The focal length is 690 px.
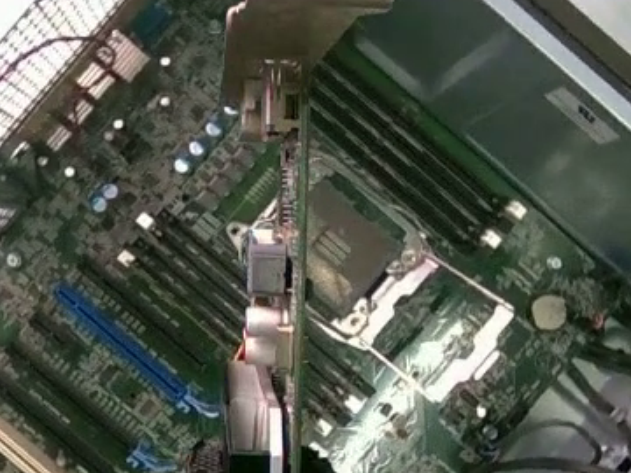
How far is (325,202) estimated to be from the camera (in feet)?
1.263

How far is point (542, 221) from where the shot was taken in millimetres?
401

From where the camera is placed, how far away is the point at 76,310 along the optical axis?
359mm

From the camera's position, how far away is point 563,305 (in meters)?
0.396

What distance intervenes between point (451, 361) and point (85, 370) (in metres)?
0.200

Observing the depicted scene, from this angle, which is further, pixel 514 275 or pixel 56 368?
pixel 514 275

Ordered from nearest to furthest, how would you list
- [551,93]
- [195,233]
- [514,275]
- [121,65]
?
[551,93] < [121,65] < [195,233] < [514,275]

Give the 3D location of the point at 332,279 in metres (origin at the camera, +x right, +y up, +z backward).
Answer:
(0.008, -0.024, -0.385)

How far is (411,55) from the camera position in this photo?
35.6cm

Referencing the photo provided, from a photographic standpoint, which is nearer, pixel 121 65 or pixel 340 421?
pixel 121 65

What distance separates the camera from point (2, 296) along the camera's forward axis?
0.364m

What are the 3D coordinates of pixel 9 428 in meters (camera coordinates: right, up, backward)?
(-0.167, -0.106, -0.357)

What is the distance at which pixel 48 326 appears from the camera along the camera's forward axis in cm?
35.9

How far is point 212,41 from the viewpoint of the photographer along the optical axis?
382 mm

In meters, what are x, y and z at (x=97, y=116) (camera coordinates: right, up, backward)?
(-0.119, 0.066, -0.368)

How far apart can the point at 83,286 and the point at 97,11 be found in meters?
0.146

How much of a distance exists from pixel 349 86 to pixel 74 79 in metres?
0.148

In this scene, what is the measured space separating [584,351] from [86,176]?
0.297 metres

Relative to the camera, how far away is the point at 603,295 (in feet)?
1.329

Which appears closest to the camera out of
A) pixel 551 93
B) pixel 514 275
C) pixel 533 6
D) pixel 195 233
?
pixel 533 6

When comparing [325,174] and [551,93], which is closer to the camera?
[551,93]

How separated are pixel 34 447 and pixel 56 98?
190 millimetres

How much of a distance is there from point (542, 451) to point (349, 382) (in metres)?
0.117
